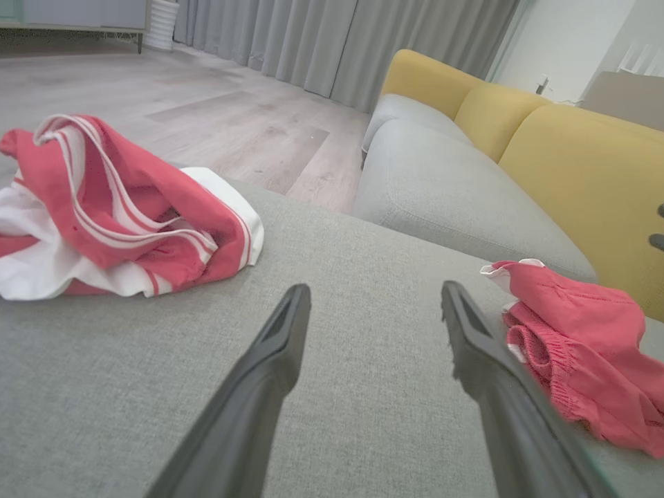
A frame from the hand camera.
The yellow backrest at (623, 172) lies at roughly 797 mm from the camera.
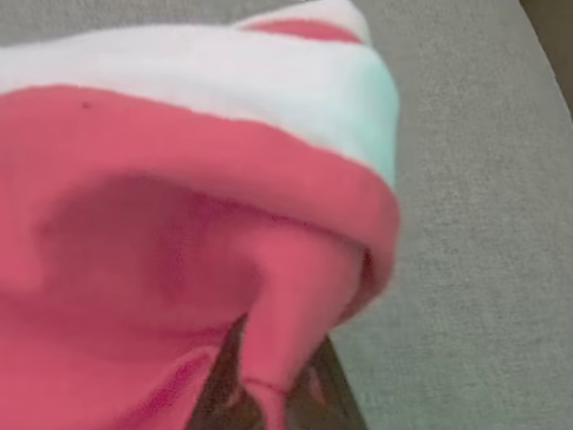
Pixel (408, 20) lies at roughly 264 mm from the camera.
